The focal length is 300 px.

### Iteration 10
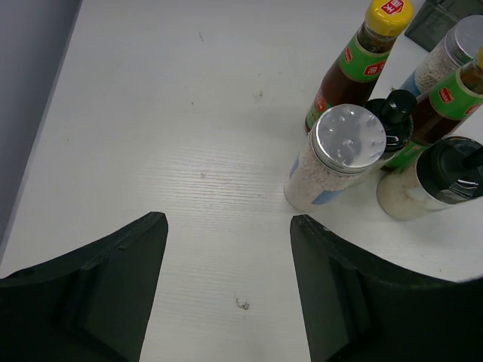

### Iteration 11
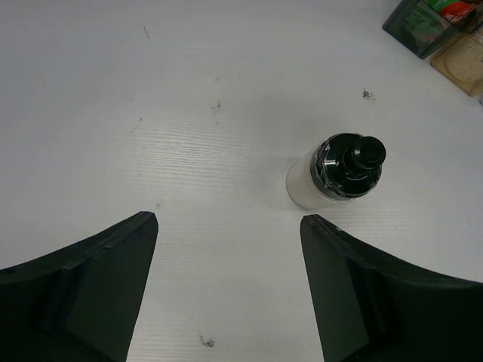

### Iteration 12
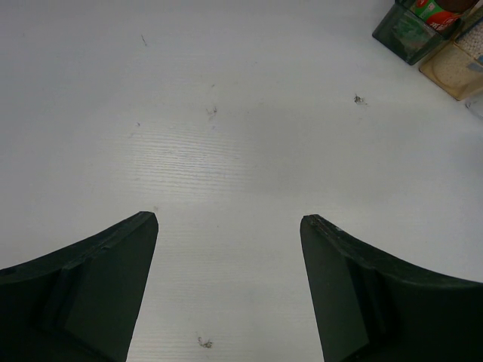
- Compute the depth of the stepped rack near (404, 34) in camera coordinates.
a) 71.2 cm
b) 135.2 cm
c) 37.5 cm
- c
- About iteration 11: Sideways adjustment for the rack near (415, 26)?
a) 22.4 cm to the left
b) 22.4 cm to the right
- b
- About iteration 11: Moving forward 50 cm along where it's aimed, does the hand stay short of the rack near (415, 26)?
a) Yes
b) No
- b
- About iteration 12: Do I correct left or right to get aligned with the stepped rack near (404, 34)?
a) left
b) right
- b
